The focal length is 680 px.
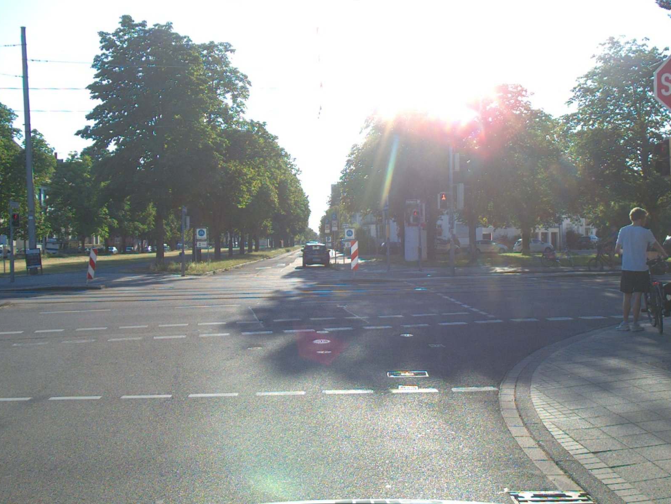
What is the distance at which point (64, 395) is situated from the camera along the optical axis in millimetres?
7111

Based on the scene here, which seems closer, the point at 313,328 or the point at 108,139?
the point at 313,328

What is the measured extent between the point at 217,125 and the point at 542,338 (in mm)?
39681

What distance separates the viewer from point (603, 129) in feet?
113

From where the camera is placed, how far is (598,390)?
6.77 meters

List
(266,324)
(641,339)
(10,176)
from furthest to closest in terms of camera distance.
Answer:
(10,176), (266,324), (641,339)

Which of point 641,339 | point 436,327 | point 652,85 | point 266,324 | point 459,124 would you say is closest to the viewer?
point 641,339

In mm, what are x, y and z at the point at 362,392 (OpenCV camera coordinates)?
(273, 1374, 6976)

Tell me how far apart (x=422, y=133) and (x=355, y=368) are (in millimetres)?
30009

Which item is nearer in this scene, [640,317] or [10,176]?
[640,317]

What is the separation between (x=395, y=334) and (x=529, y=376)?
11.4ft

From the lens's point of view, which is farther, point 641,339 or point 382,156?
point 382,156

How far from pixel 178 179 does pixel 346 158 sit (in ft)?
67.4

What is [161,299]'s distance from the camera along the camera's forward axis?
17.8 metres

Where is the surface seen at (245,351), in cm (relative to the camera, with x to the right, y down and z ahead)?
(-128, 136, 978)

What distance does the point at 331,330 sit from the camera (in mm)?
11538

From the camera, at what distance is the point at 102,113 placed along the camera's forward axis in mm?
37545

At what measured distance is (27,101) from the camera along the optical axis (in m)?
33.7

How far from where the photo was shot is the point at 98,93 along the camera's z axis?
37.1m

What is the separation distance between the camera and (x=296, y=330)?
38.1 feet

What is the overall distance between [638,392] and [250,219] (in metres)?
68.6

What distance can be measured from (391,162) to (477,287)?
24.5 metres

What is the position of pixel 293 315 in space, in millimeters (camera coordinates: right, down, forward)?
(-849, 1217, 13720)
